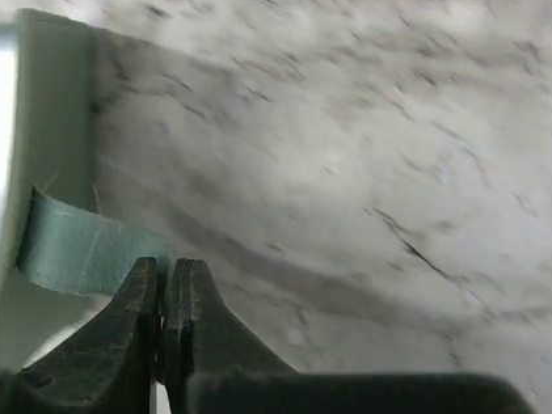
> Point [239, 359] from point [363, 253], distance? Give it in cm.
About 8.1 centimeters apart.
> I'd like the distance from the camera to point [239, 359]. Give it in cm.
Depth: 8.3 centimeters.
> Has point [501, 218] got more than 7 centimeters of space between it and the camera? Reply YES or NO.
YES
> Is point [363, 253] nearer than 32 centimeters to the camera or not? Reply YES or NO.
YES
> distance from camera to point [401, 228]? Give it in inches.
Point [401, 228] sits about 6.0 inches away.
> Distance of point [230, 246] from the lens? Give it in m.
It's 0.175 meters away.
